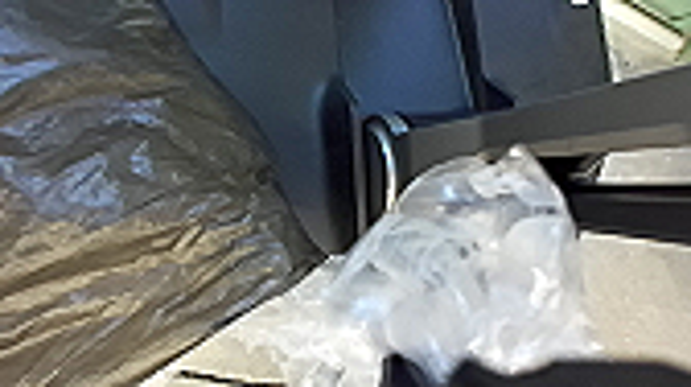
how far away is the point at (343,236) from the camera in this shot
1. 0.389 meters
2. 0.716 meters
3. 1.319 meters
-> 1
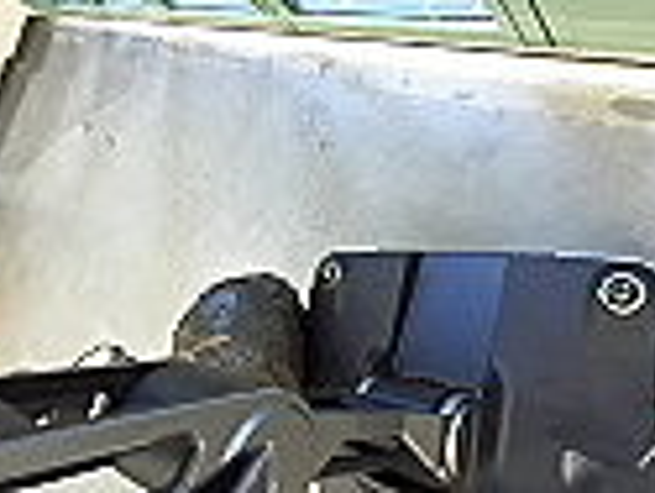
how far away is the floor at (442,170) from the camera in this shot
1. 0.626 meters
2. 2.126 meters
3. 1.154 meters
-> 3
